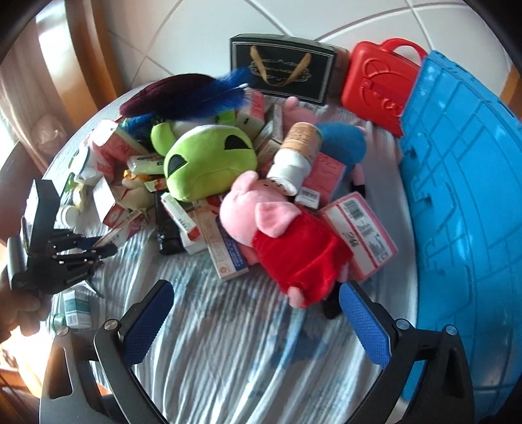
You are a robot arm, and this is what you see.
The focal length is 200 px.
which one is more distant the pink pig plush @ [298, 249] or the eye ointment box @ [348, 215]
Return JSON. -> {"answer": "eye ointment box"}
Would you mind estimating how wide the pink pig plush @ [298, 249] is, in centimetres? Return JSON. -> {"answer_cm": 8.1}
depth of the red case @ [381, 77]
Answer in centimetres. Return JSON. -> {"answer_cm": 32.4}
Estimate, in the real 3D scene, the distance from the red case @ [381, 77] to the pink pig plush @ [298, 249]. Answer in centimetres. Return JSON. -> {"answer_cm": 47.7}
